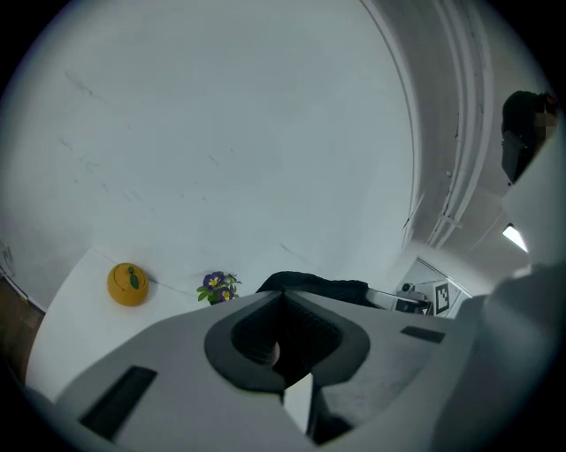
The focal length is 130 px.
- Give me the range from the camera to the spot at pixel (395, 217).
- The camera is 0.965 m from the spot at pixel (395, 217).
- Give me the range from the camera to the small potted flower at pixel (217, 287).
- The camera is 0.319 m from the small potted flower at pixel (217, 287).
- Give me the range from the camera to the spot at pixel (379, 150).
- The camera is 0.496 m from the spot at pixel (379, 150).
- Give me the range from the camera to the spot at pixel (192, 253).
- The camera is 0.310 m from the spot at pixel (192, 253).
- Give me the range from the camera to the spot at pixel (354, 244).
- The camera is 0.717 m from the spot at pixel (354, 244).
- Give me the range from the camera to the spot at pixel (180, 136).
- The camera is 0.198 m from the spot at pixel (180, 136).
